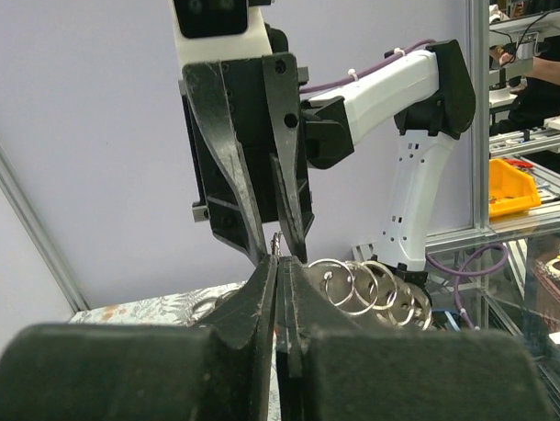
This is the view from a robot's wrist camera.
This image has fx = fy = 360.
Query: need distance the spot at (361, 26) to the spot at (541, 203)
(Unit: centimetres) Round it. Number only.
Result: 60
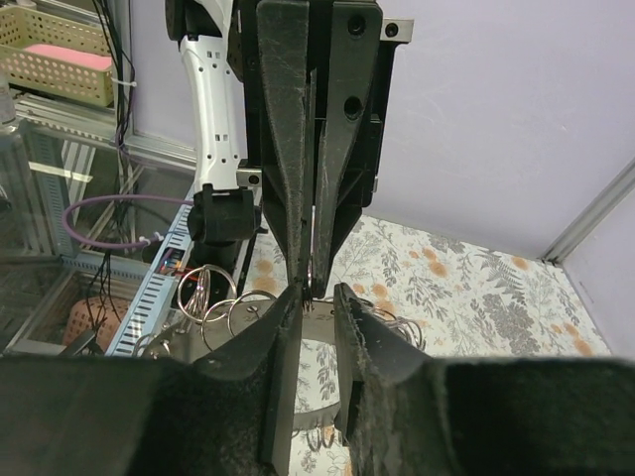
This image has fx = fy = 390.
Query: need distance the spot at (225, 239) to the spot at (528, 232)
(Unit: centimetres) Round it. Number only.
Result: 74
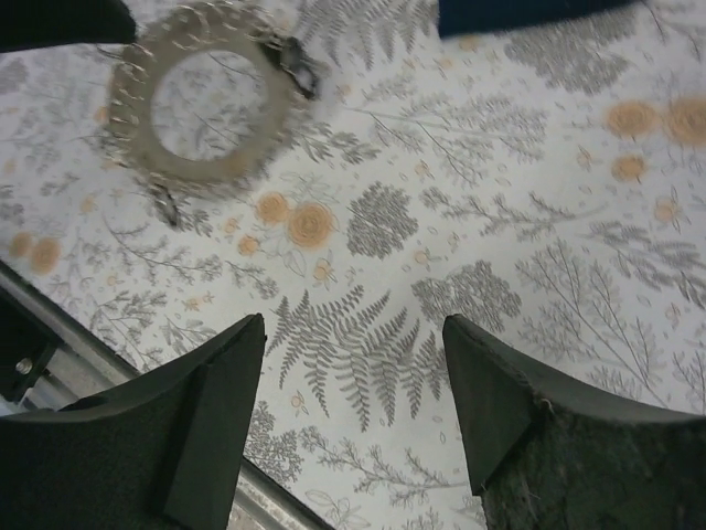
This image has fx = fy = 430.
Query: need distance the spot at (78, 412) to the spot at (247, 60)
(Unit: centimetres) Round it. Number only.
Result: 43
